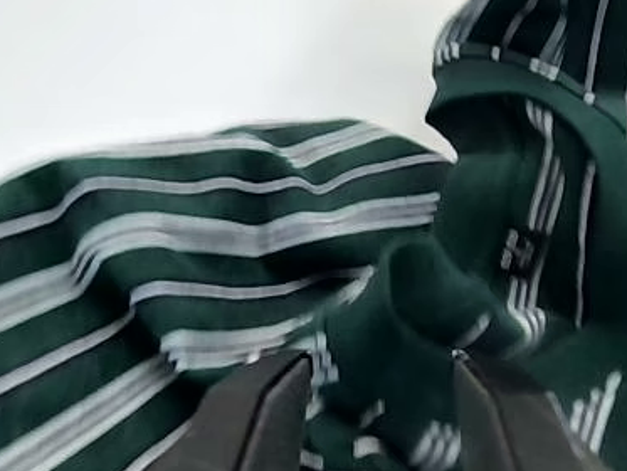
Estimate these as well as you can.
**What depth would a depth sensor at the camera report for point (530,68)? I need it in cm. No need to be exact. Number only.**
19

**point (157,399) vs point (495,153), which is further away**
point (495,153)

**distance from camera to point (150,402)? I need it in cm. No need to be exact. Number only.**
14

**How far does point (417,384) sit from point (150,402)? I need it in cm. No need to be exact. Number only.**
7

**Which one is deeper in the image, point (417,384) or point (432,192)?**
point (432,192)

